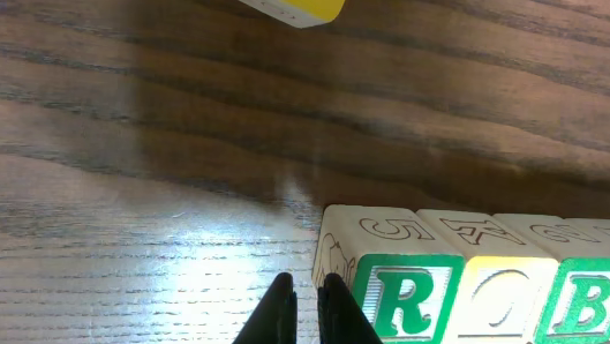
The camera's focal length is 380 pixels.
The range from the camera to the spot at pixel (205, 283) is 117 mm.
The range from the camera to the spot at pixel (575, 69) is 120 mm.
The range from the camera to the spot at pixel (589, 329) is 115 mm.
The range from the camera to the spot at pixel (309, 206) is 116 mm.
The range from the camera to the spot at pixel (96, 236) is 106 mm.
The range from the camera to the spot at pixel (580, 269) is 106 mm.
